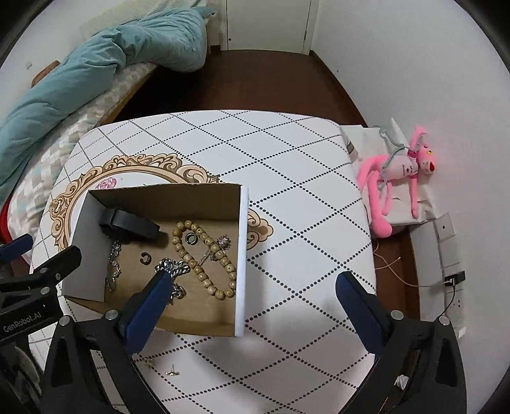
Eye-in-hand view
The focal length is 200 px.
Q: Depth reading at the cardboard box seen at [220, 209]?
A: 20 centimeters
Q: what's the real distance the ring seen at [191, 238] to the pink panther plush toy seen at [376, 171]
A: 62 centimeters
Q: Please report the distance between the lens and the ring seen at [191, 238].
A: 21 centimeters
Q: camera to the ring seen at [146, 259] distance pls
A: 20 centimeters
